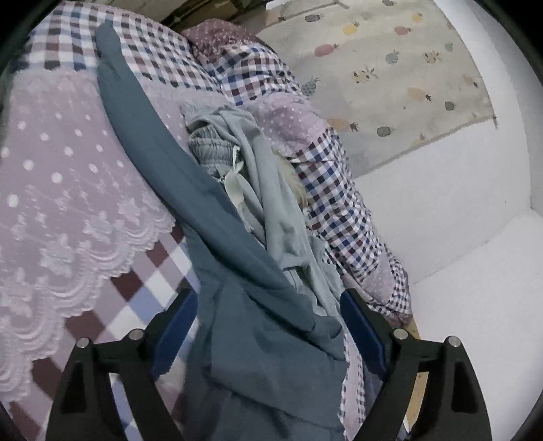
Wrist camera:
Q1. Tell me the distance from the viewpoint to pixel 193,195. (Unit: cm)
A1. 23.8 centimetres

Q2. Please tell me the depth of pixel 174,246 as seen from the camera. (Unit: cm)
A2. 19.7 centimetres

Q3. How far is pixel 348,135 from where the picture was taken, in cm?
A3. 103.8 centimetres

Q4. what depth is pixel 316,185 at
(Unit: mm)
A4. 714 millimetres

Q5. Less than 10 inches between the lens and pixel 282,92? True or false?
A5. false

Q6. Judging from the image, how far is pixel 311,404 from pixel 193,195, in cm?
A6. 37.7 centimetres

